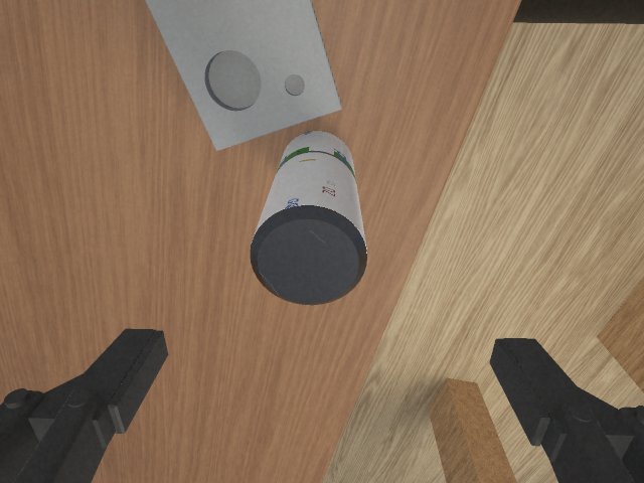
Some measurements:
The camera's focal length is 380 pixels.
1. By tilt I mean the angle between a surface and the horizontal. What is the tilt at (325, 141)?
90 deg
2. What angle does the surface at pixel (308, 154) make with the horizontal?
90 deg
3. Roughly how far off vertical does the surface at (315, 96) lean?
90 deg
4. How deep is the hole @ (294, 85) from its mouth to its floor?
0.4 centimeters
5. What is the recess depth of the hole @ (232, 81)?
1.0 centimeters
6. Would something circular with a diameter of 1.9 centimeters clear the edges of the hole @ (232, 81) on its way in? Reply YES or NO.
YES
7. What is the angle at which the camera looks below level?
60 deg
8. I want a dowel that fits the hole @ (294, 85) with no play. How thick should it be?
1.3 centimeters
